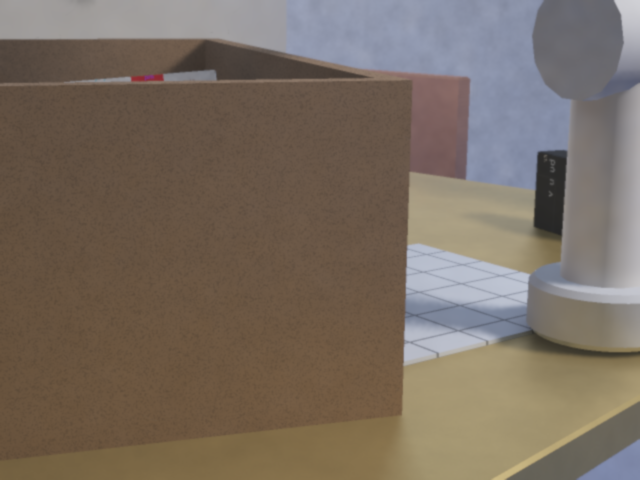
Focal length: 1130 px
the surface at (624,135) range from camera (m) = 0.661
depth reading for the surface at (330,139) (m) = 0.534
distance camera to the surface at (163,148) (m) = 0.510
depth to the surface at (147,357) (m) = 0.529
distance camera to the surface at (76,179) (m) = 0.501
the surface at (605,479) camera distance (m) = 2.420
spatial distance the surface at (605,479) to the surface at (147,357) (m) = 2.065
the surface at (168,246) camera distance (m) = 0.521
